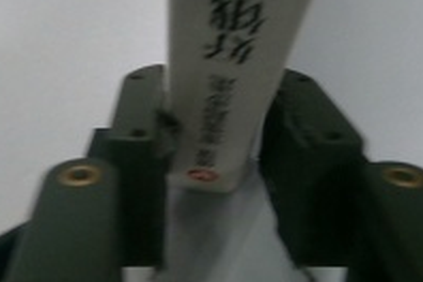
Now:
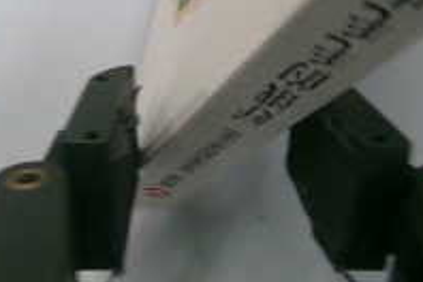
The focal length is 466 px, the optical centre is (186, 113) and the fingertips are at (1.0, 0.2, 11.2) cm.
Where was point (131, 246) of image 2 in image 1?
[169, 243]
